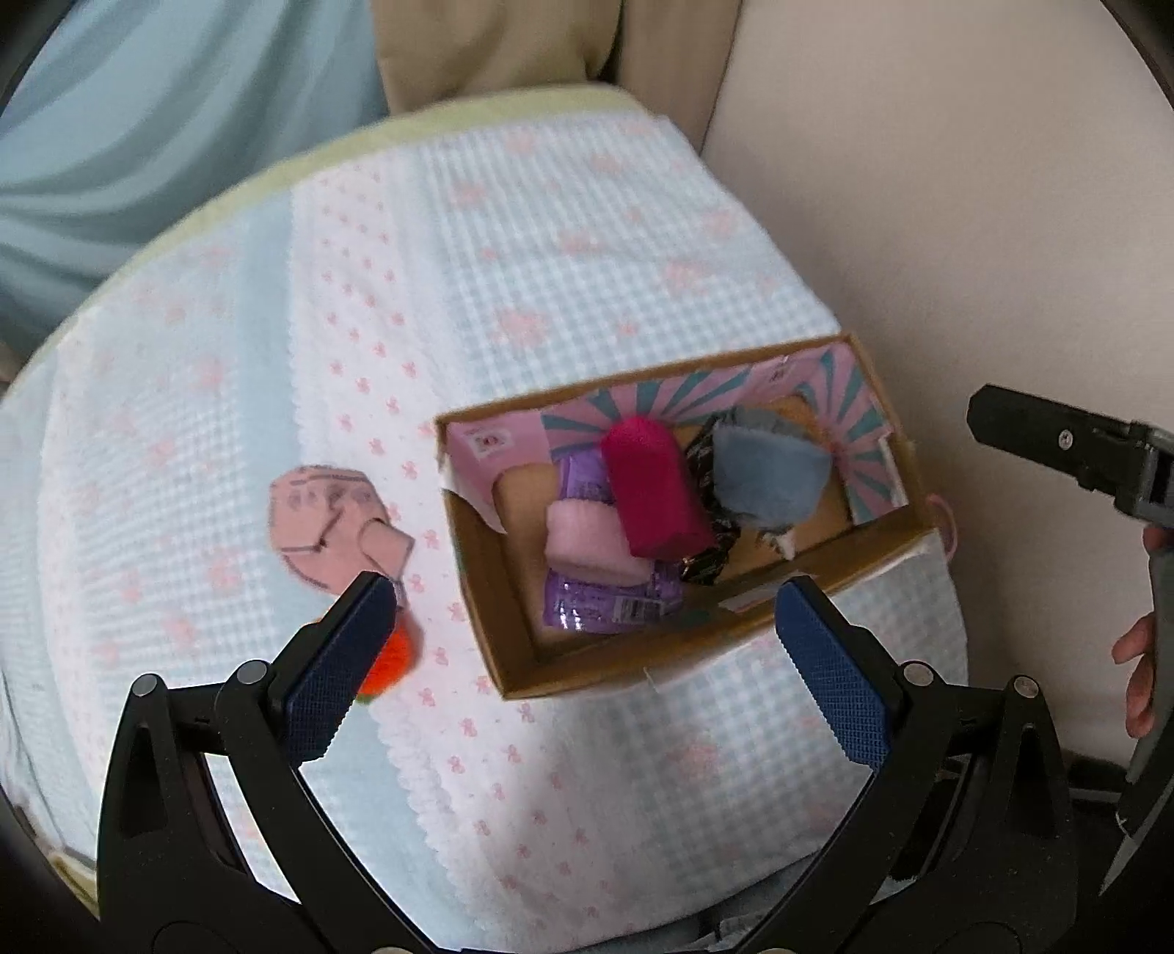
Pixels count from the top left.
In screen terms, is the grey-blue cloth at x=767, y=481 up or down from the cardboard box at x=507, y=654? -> up
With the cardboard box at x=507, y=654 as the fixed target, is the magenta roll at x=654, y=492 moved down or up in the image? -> down
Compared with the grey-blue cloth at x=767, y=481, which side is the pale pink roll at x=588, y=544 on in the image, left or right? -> left
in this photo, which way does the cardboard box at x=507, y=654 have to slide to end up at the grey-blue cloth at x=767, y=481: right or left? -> right
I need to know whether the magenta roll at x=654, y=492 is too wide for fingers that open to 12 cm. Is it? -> no
